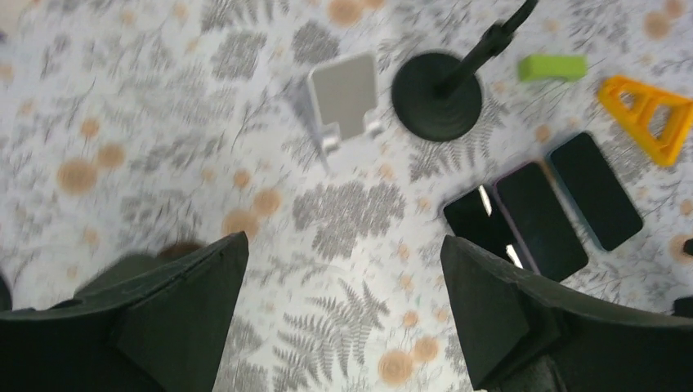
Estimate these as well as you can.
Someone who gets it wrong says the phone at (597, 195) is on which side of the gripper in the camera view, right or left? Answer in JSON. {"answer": "left"}
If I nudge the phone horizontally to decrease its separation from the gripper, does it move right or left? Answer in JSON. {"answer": "left"}
